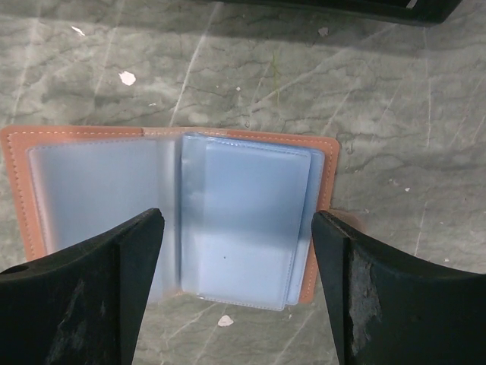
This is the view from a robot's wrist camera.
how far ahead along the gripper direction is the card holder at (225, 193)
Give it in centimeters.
1.0

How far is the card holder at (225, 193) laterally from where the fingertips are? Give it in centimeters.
left: 0.9

